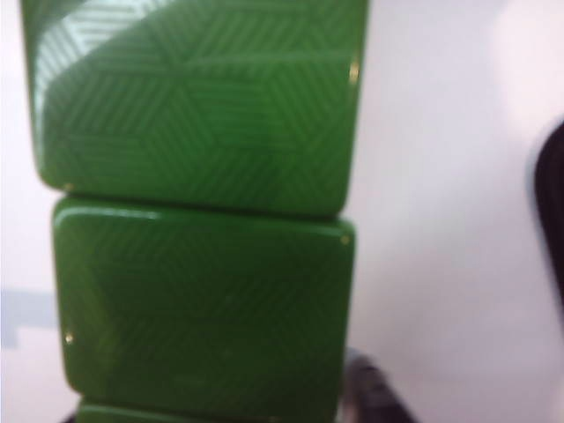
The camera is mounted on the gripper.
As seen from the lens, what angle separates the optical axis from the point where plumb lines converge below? Approx. 15°
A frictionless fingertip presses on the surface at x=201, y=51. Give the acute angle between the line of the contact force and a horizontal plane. Approx. 87°
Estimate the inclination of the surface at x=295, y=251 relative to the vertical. Approx. 88°
